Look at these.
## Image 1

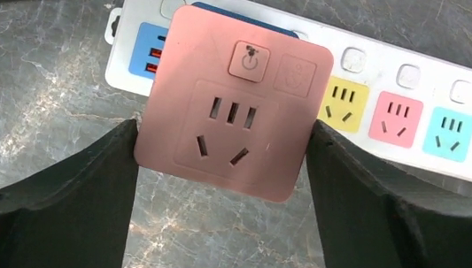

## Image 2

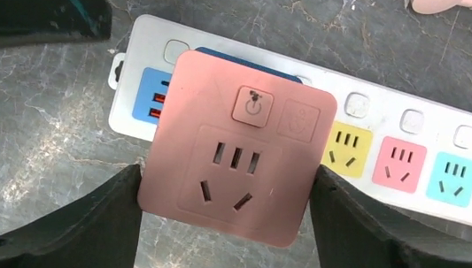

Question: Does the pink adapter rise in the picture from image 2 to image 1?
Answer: yes

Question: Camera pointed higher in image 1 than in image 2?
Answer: no

